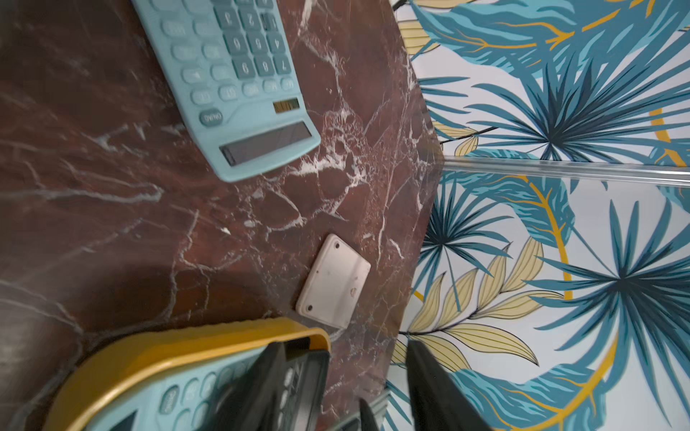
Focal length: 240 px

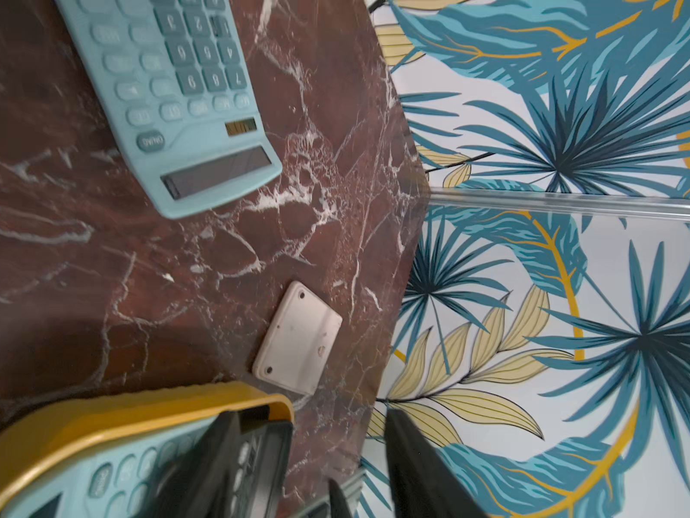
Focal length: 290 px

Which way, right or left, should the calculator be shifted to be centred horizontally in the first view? Right.
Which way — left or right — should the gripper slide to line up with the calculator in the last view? Left.
